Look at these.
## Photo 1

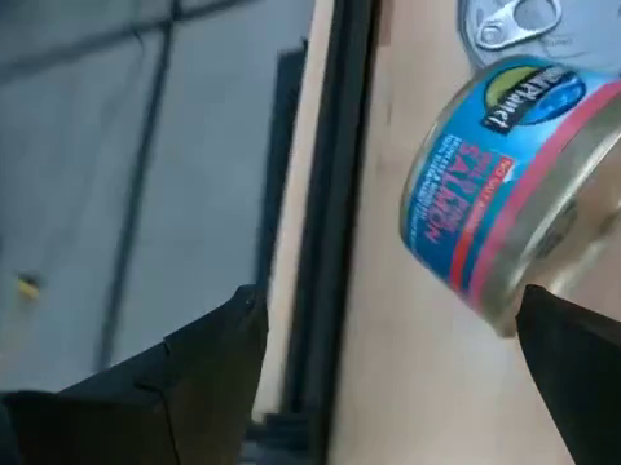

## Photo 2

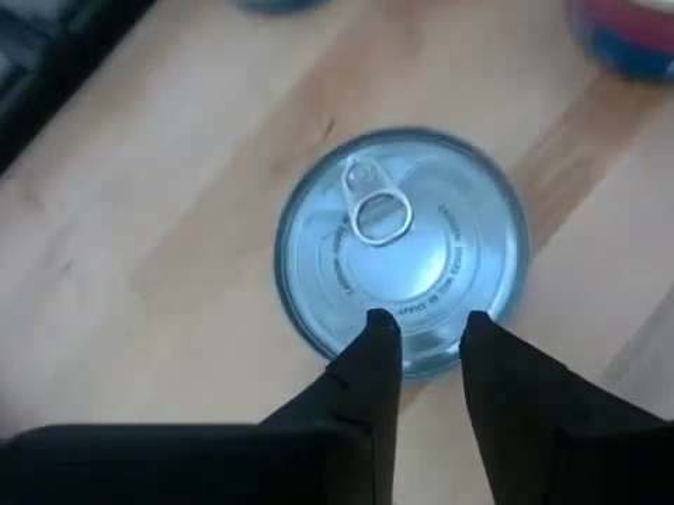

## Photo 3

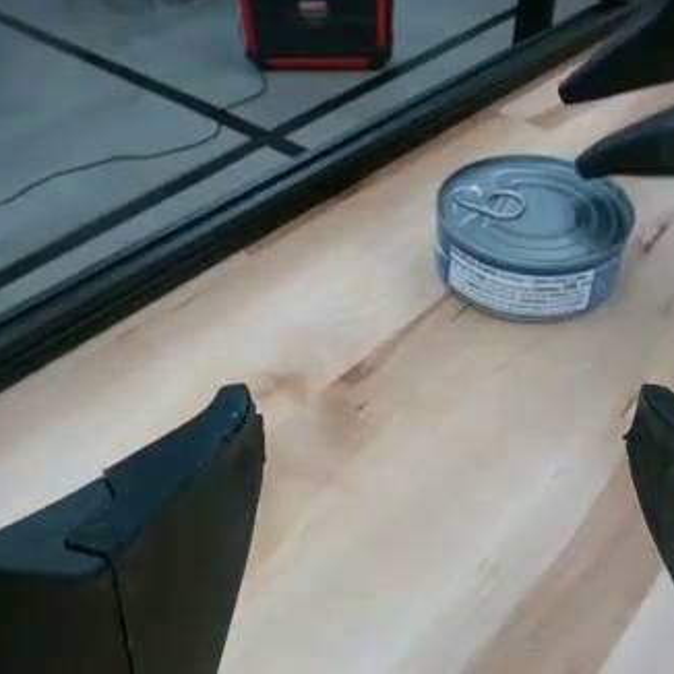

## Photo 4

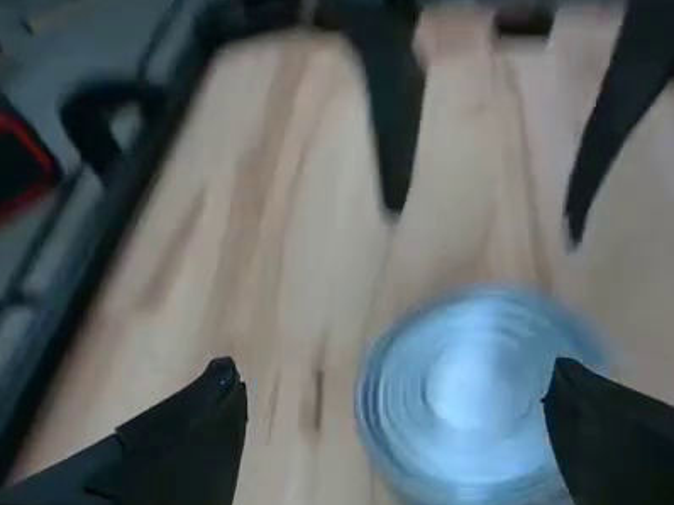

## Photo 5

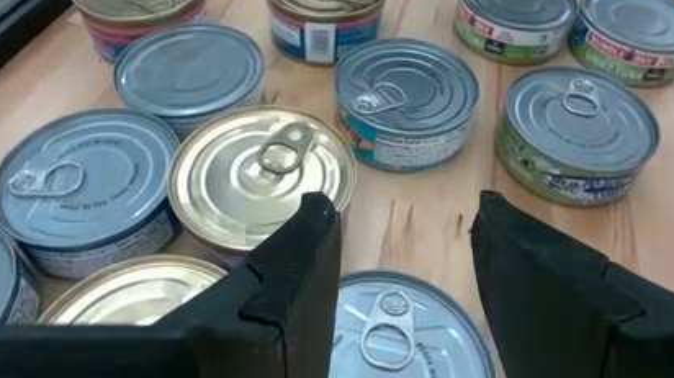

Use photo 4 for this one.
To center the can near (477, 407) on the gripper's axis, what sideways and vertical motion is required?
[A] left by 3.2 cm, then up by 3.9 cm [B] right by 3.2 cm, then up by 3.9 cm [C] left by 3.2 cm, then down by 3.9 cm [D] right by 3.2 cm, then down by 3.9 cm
[D] right by 3.2 cm, then down by 3.9 cm
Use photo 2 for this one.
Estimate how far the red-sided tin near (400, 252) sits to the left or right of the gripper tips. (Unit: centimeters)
left by 0.6 cm
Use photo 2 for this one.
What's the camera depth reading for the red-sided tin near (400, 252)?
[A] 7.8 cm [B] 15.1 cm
[B] 15.1 cm
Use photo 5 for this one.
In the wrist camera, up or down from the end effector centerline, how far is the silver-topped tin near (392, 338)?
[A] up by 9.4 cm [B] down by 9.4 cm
[B] down by 9.4 cm
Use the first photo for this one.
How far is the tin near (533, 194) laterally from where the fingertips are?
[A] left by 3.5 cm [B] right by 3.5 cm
[B] right by 3.5 cm
